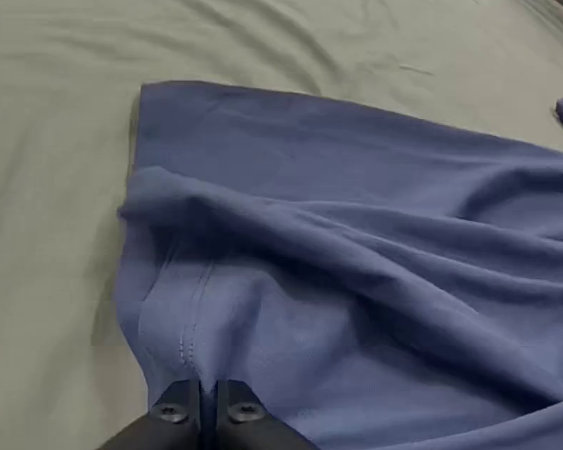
Query: Depth reading at point column 87, row 375? No need to be exact.
Result: approx. 14 cm
Query: I'd like to know the distance between point column 87, row 375 and point column 490, row 438. No need to be exact.
Result: approx. 18 cm
Query: depth from camera for point column 391, row 117
No need to be exact.
Result: approx. 27 cm
Query: What's the distance from my viewpoint to point column 77, row 372? No need to be exact.
Result: approx. 14 cm
